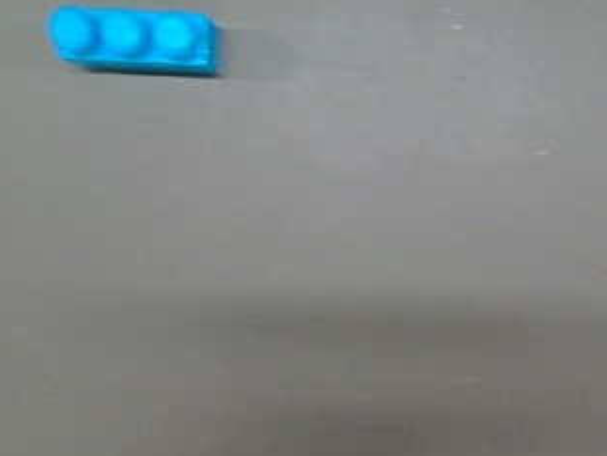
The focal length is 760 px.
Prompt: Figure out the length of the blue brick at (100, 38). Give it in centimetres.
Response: Maybe 9.9cm.

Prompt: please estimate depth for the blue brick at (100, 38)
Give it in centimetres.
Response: 47.1cm or so.

